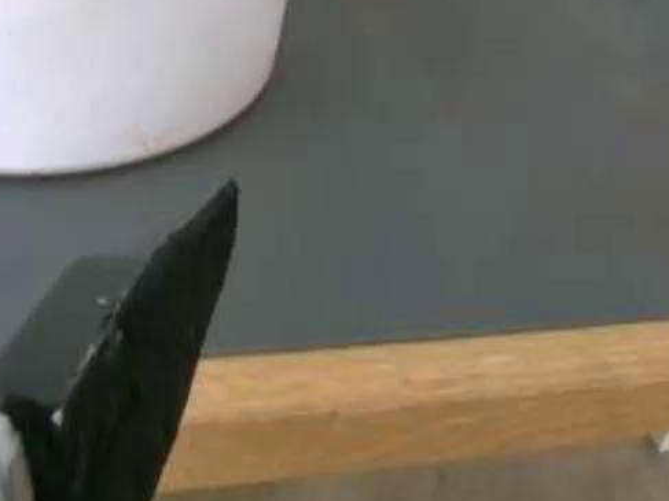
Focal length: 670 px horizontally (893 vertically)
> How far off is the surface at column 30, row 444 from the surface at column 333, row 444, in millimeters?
126 mm
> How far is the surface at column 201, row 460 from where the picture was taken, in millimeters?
194 mm
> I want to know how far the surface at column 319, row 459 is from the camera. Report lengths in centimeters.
20.2 cm
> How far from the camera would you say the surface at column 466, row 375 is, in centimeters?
20.6 cm
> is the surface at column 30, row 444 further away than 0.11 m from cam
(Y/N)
N
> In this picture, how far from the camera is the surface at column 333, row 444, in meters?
0.200 m
